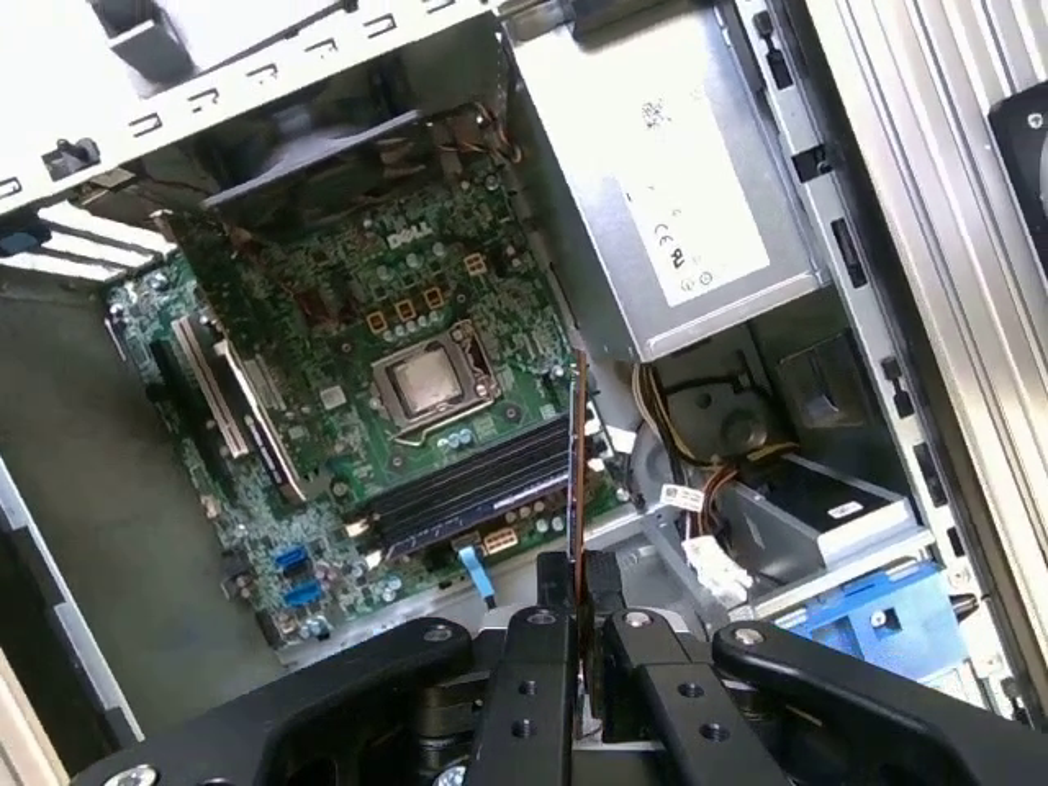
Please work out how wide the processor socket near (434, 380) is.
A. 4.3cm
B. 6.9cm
B
